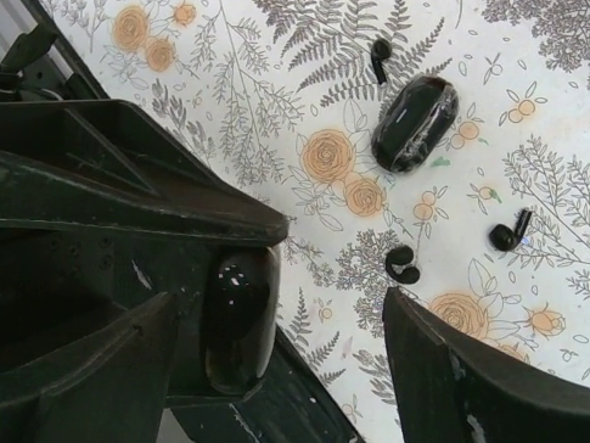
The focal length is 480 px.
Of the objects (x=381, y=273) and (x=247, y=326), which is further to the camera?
(x=381, y=273)

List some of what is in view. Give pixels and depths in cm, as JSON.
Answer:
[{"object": "tiny black rounded earbuds", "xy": [510, 234], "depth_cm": 30.4}, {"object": "floral-print tablecloth", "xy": [262, 78], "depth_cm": 37.5}]

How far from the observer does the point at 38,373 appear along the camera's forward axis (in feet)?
0.266

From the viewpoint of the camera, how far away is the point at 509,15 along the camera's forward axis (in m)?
0.312

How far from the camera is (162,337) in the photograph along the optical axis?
126mm

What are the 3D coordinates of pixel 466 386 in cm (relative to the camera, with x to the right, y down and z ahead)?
(2.9, 2.8, 8.1)

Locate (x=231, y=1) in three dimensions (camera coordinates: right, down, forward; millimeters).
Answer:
(-50, -174, 384)

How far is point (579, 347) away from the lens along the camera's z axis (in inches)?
11.74

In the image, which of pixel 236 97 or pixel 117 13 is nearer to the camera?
pixel 236 97

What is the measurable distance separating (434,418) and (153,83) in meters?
0.383

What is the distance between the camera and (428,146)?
0.313 meters

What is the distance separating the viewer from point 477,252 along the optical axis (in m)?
0.319

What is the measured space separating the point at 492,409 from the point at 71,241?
155 mm

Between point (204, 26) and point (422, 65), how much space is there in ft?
0.590

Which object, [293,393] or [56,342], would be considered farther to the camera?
[293,393]

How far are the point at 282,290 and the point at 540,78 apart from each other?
8.96 inches

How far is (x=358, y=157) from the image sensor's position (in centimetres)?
34.8

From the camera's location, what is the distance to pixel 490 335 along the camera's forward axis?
12.46 inches
